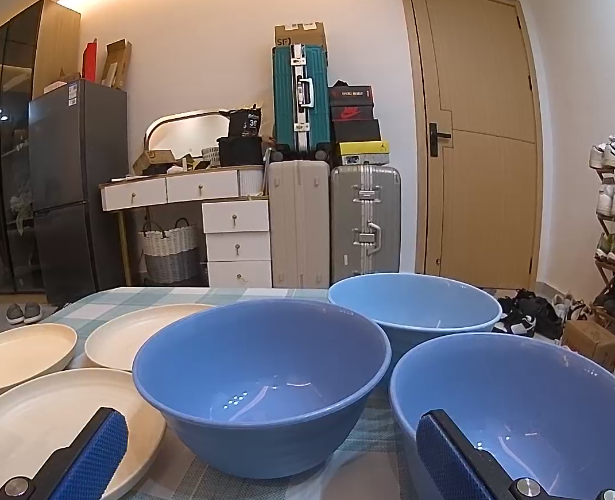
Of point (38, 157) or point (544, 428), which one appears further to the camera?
point (38, 157)

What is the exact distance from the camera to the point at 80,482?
0.193 ft

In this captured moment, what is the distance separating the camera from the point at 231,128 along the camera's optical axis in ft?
6.742

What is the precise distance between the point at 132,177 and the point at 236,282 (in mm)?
980

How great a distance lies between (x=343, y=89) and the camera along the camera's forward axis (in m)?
2.082

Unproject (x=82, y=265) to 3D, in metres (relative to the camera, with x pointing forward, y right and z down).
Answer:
(2.132, -1.574, 0.050)

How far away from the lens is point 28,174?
6.943 feet

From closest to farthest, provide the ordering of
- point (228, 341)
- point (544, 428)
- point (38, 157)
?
1. point (544, 428)
2. point (228, 341)
3. point (38, 157)

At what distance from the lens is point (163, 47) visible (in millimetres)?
2352

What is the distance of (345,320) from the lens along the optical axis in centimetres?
30.4

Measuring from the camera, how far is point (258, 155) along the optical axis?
81.95 inches

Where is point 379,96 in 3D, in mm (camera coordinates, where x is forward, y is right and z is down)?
(2350, 528, -1120)

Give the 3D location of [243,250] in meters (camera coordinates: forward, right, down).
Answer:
(2.099, -0.383, 0.000)

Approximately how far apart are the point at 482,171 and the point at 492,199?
227 millimetres

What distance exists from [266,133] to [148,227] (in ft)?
3.570

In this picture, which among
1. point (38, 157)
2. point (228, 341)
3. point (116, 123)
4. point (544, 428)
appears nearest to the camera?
point (544, 428)

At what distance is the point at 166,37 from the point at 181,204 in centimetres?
145.8

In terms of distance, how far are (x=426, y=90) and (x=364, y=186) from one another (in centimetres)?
108.7

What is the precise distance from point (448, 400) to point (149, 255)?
7.295 feet

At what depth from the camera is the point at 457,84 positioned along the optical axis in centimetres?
229.6

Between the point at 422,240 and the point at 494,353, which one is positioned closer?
the point at 494,353

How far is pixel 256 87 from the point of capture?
7.784 ft
